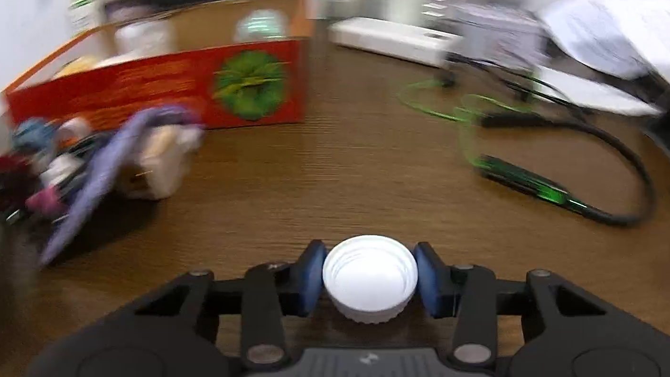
How wide must the gripper open to fit around the white cap at [368, 272]?
Close to 32 millimetres.
Next: the orange cardboard box or the white cap at [368, 272], which is closer to the camera?
The white cap sits closer.
